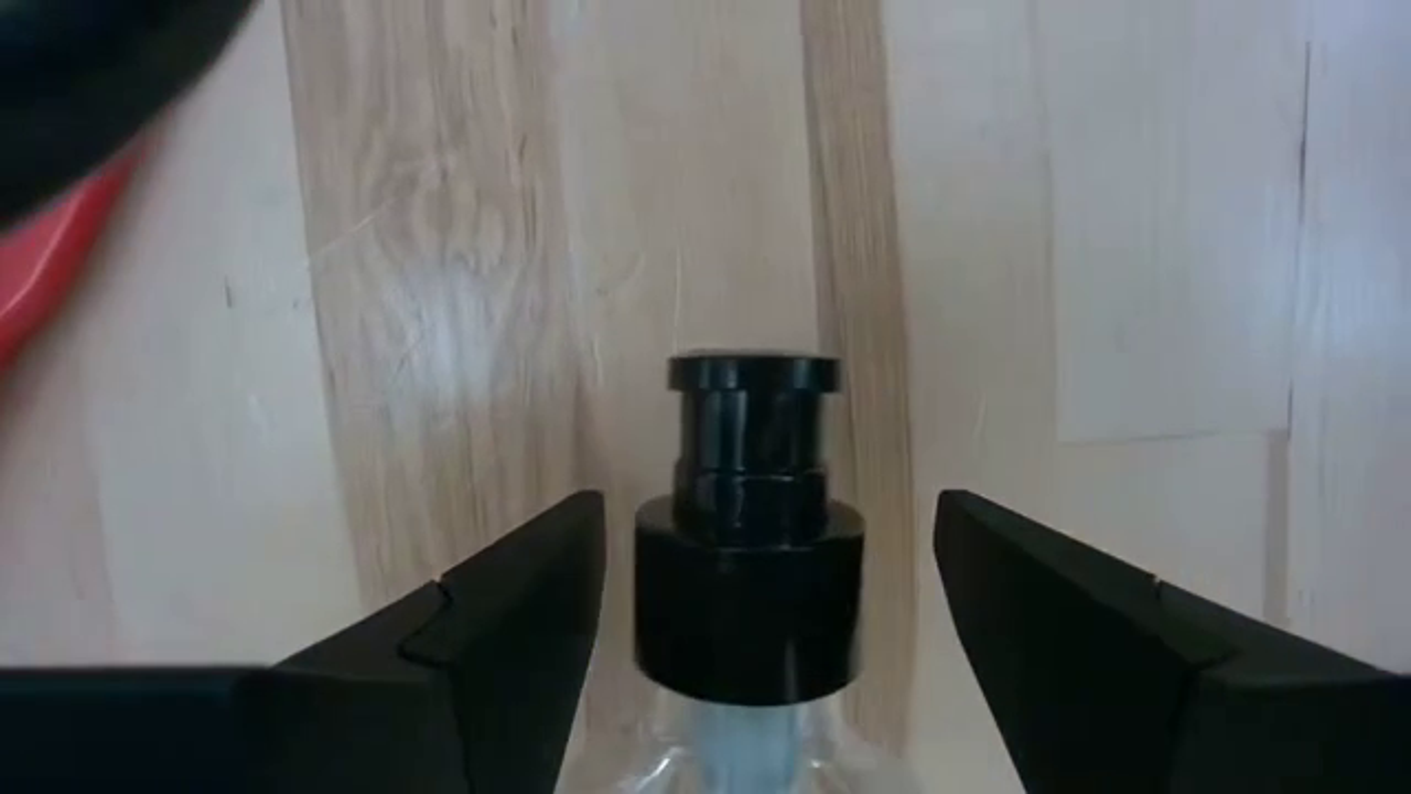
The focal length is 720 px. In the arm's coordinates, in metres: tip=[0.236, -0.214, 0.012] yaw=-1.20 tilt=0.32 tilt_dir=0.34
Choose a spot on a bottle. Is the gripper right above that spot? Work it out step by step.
Bottle: at (746, 541)
Going straight down, the gripper lands at: (776, 528)
Error right in the image: about -0.005 m
Error up in the image: about 0.001 m
Image right, in the arm's axes = (cos(yaw), sin(yaw)) = (cos(-1.20), sin(-1.20)) = (0.362, -0.932)
Image up, in the arm's axes = (-sin(yaw), cos(yaw)) = (0.932, 0.362)
Move = error right * image right + error up * image up = -0.005 * (0.362, -0.932) + 0.001 * (0.932, 0.362) = (-0.001, 0.005) m
Goal = tip + move = (0.236, -0.214) + (-0.001, 0.005) = (0.235, -0.209) m
Length of the move = sqrt((-0.001)^2 + 0.005^2) = 0.005 m
Lined up (within 0.02 m)? 0.005 < 0.02, so yes
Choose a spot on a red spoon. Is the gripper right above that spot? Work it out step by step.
Red spoon: at (47, 245)
Going straight down, the gripper lands at: (776, 528)
Error right in the image: about -0.122 m
Error up in the image: about 0.046 m
Image right, in the arm's axes = (cos(yaw), sin(yaw)) = (cos(-1.20), sin(-1.20)) = (0.362, -0.932)
Image up, in the arm's axes = (-sin(yaw), cos(yaw)) = (0.932, 0.362)
Move = error right * image right + error up * image up = -0.122 * (0.362, -0.932) + 0.046 * (0.932, 0.362) = (-0.001, 0.130) m
Goal = tip + move = (0.236, -0.214) + (-0.001, 0.130) = (0.235, -0.084) m
Length of the move = sqrt((-0.001)^2 + 0.130^2) = 0.130 m
Lined up (within 0.02 m)? 0.130 >= 0.02, so no
